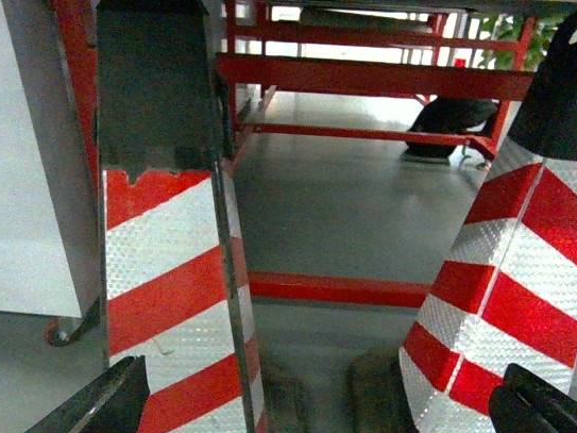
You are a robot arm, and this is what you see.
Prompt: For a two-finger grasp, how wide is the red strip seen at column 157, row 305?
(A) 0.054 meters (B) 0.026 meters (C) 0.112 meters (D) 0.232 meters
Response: (A) 0.054 meters

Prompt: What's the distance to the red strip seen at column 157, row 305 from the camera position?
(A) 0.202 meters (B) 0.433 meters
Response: (B) 0.433 meters

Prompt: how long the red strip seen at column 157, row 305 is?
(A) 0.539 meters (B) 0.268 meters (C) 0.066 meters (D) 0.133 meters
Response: (D) 0.133 meters

